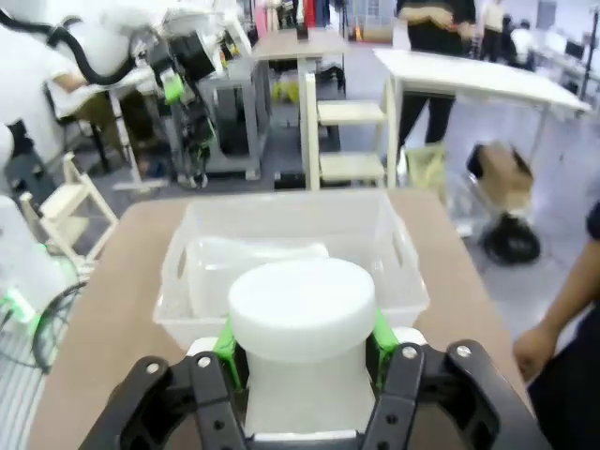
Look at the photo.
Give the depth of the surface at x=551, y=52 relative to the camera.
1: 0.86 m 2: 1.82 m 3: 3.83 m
3: 3.83 m
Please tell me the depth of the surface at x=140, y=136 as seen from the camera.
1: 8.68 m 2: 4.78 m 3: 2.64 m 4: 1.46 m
3: 2.64 m
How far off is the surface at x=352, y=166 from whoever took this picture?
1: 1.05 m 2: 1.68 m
2: 1.68 m
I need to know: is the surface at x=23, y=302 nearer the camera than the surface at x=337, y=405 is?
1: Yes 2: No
2: No
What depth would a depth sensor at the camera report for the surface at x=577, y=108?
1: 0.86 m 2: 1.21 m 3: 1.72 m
2: 1.21 m
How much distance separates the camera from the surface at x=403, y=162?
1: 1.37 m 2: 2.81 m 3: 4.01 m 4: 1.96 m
4: 1.96 m
